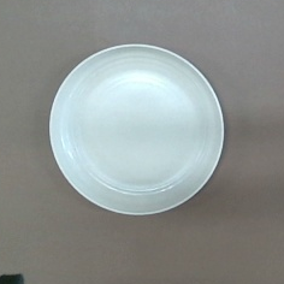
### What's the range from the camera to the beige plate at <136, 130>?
55.0 cm

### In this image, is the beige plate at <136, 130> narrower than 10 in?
yep

